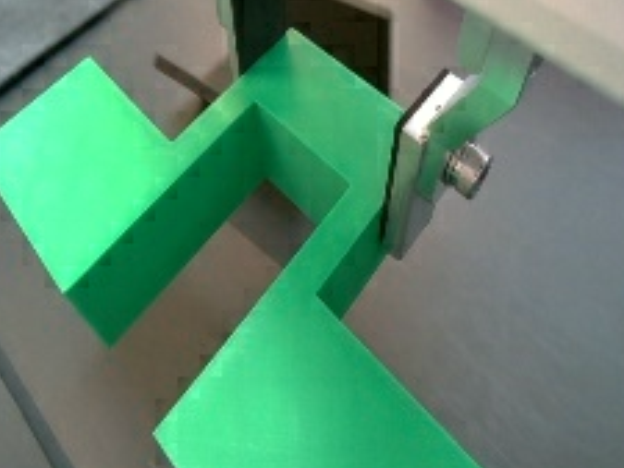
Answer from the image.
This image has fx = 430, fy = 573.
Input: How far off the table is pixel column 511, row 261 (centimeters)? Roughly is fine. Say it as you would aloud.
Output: Zero centimetres.
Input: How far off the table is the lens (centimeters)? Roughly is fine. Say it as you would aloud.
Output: Eighteen centimetres.
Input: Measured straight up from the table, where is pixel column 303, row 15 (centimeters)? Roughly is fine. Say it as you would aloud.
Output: Three centimetres.
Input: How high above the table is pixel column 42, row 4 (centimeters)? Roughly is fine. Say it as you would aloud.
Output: Three centimetres.
